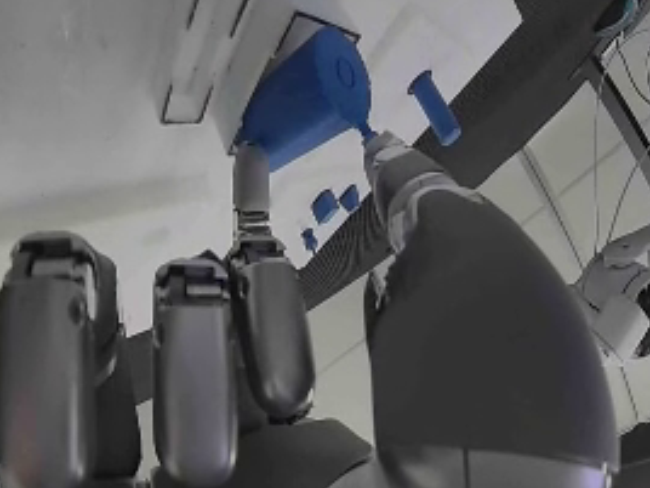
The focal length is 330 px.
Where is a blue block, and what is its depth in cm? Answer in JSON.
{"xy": [304, 103], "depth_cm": 11.9}
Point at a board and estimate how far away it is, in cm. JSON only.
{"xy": [207, 47], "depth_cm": 10.5}
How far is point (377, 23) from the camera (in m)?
0.157
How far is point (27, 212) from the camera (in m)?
0.115
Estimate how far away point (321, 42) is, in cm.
11.2
